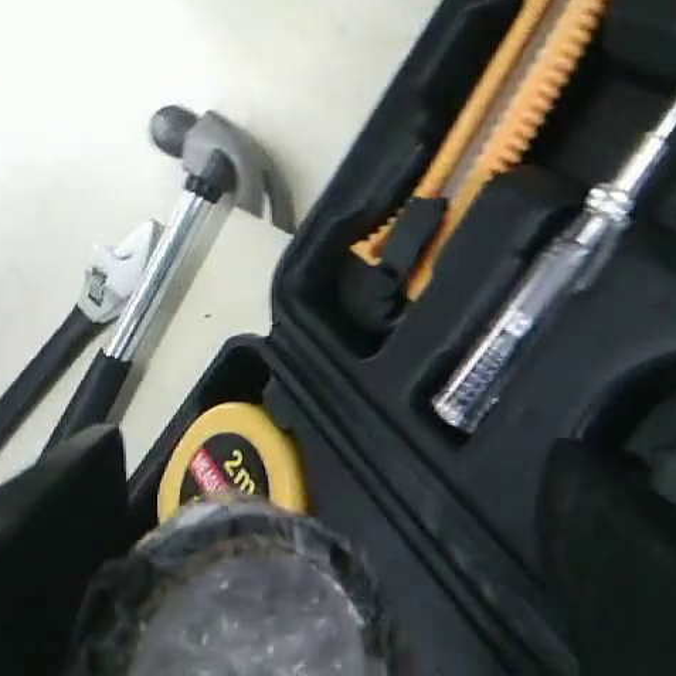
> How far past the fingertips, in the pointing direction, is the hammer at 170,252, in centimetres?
roughly 19.4 centimetres
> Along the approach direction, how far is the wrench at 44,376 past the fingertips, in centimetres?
roughly 21.5 centimetres
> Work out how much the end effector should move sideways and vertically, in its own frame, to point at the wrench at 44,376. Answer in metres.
left 0.134 metres, down 0.079 metres
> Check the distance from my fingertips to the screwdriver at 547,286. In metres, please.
roughly 0.085 metres
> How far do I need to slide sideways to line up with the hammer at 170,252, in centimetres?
left 6.4 centimetres
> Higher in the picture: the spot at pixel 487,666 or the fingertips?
the fingertips
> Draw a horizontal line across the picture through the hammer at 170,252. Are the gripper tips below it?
yes
